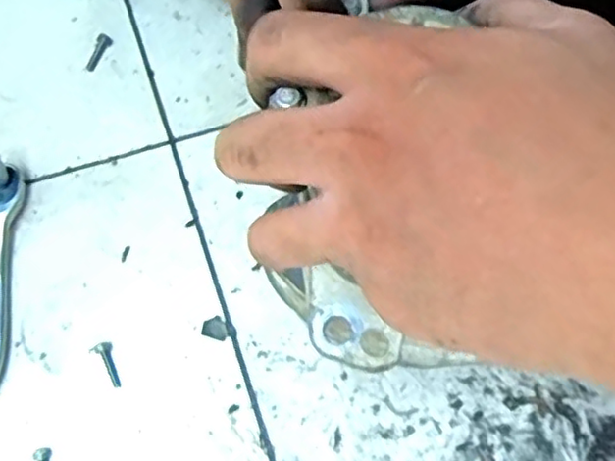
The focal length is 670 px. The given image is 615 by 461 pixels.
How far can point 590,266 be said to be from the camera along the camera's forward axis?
5.61 inches

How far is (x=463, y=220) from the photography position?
0.156m

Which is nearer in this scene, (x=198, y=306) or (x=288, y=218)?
(x=288, y=218)

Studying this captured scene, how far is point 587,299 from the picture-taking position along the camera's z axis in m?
0.143

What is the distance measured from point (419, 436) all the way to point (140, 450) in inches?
6.56

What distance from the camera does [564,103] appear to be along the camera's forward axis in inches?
6.06

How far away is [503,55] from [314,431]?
0.293 m

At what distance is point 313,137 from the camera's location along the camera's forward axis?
177 mm

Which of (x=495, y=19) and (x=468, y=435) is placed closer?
(x=495, y=19)

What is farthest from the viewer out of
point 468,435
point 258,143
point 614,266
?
point 468,435

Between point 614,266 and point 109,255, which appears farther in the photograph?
point 109,255

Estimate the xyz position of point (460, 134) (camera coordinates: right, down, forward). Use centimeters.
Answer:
(3.5, -2.2, 15.8)

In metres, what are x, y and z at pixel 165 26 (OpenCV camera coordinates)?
(-0.105, -0.150, 0.490)

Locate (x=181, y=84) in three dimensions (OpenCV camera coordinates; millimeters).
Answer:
(-90, -104, 476)

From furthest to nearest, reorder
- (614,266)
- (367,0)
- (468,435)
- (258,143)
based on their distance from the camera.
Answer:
(468,435), (367,0), (258,143), (614,266)

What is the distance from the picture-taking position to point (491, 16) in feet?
0.661

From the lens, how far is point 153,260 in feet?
1.416

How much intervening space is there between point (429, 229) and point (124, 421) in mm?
297

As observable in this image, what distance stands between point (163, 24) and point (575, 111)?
0.397m

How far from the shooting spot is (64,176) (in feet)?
1.457

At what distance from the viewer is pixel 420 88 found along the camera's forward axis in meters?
0.165

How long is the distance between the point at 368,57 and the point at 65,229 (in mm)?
312
